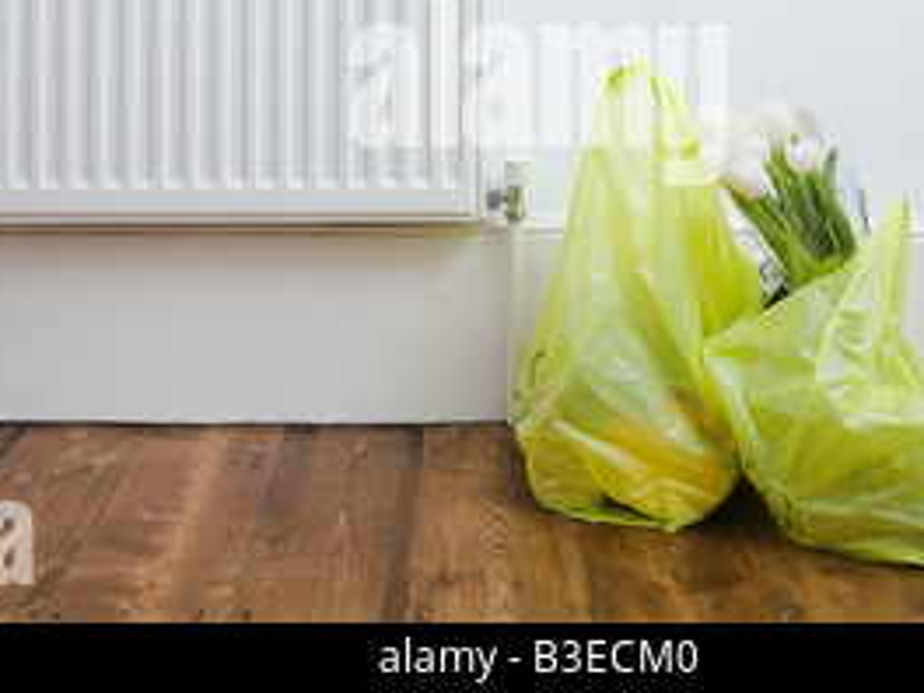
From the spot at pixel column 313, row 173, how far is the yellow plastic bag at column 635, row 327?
0.41 m
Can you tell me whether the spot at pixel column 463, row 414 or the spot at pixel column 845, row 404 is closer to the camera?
the spot at pixel column 845, row 404
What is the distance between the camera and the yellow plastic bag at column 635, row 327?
2.23 m
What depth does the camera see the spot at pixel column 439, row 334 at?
2.47 m
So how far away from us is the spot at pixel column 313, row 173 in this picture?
2.40 m
